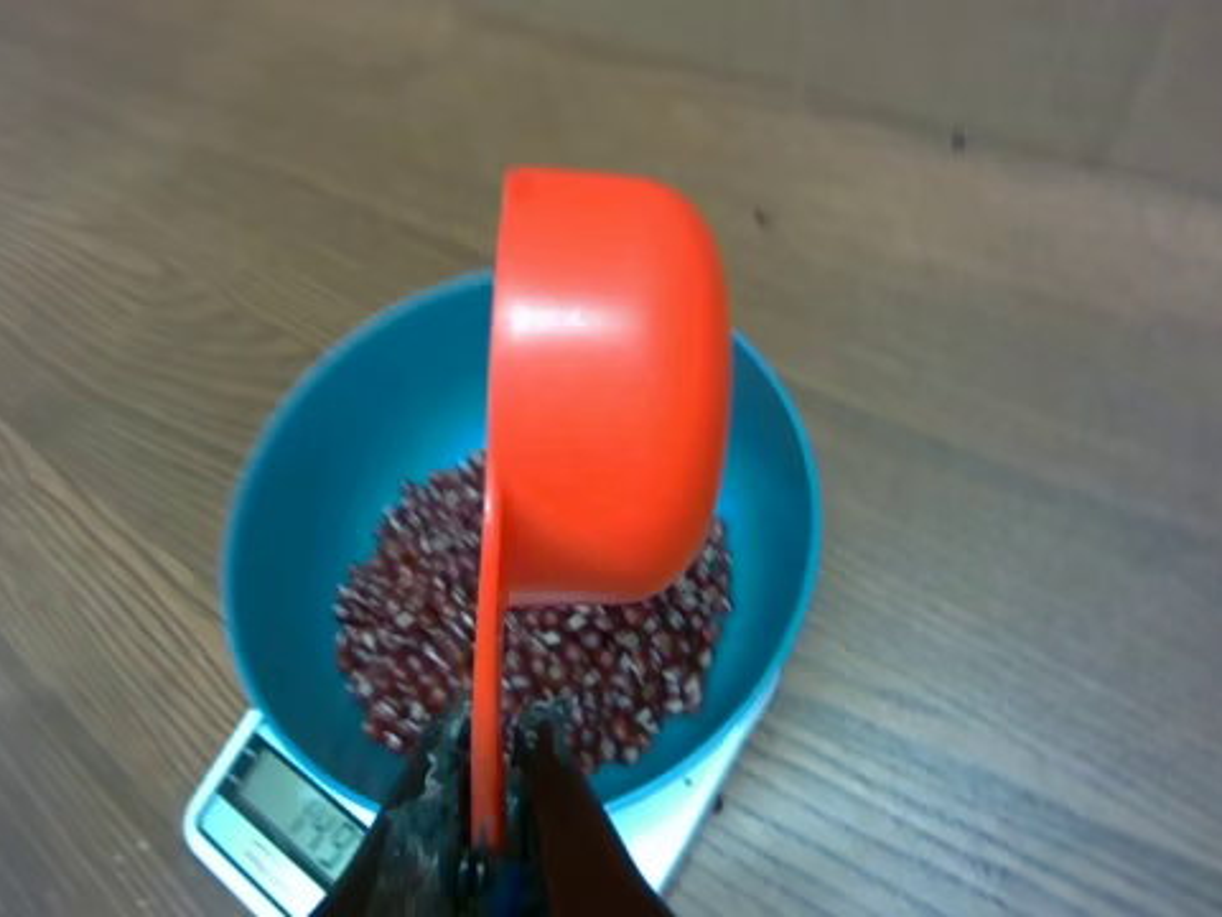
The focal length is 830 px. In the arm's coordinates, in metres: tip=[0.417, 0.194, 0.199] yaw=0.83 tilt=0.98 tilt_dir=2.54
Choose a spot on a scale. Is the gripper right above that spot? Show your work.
Scale: at (273, 829)
Going straight down, the gripper lands at: (643, 877)
Gap right in the image ≈ -0.126 m
Gap up in the image ≈ 0.015 m
Image right, in the arm's axes = (cos(yaw), sin(yaw)) = (cos(0.83), sin(0.83)) = (0.675, 0.738)
Image up, in the arm's axes = (-sin(yaw), cos(yaw)) = (-0.738, 0.675)
Move = gap right * image right + gap up * image up = -0.126 * (0.675, 0.738) + 0.015 * (-0.738, 0.675) = (-0.096, -0.083) m
Goal = tip + move = (0.417, 0.194) + (-0.096, -0.083) = (0.321, 0.111) m
Distance to move = sqrt((-0.096)^2 + (-0.083)^2) = 0.127 m
Lined up (within 0.02 m)? 0.127 >= 0.02, so no
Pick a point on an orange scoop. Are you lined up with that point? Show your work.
Orange scoop: at (607, 411)
Going straight down, the gripper lands at: (643, 877)
Gap right in the image ≈ 0.015 m, ignoring height (the point only appears left of the landing spot because of the viewpoint)
Gap up in the image ≈ 0.034 m
Image right, in the arm's axes = (cos(yaw), sin(yaw)) = (cos(0.83), sin(0.83)) = (0.675, 0.738)
Image up, in the arm's axes = (-sin(yaw), cos(yaw)) = (-0.738, 0.675)
Move = gap right * image right + gap up * image up = 0.015 * (0.675, 0.738) + 0.034 * (-0.738, 0.675) = (-0.015, 0.034) m
Goal = tip + move = (0.417, 0.194) + (-0.015, 0.034) = (0.402, 0.228) m
Distance to move = sqrt((-0.015)^2 + 0.034^2) = 0.037 m
Lined up (within 0.02 m)? 0.037 >= 0.02, so no
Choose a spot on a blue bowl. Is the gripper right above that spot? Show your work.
Blue bowl: at (380, 416)
Going straight down, the gripper lands at: (643, 877)
Gap right in the image ≈ -0.075 m
Gap up in the image ≈ 0.140 m
Image right, in the arm's axes = (cos(yaw), sin(yaw)) = (cos(0.83), sin(0.83)) = (0.675, 0.738)
Image up, in the arm's axes = (-sin(yaw), cos(yaw)) = (-0.738, 0.675)
Move = gap right * image right + gap up * image up = -0.075 * (0.675, 0.738) + 0.140 * (-0.738, 0.675) = (-0.154, 0.039) m
Goal = tip + move = (0.417, 0.194) + (-0.154, 0.039) = (0.263, 0.233) m
Distance to move = sqrt((-0.154)^2 + 0.039^2) = 0.159 m
Lined up (within 0.02 m)? 0.159 >= 0.02, so no
